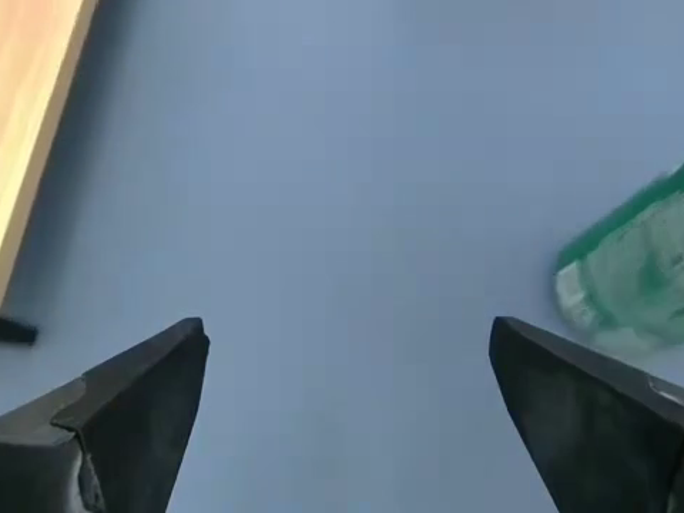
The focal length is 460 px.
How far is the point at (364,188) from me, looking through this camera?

0.258 m.

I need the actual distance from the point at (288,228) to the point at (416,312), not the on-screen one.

0.080 m.

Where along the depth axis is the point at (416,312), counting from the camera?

0.237 m.

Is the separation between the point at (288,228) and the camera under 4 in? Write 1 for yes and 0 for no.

0

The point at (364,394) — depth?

0.220 m.

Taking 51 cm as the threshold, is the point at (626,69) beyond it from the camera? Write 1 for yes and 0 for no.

0

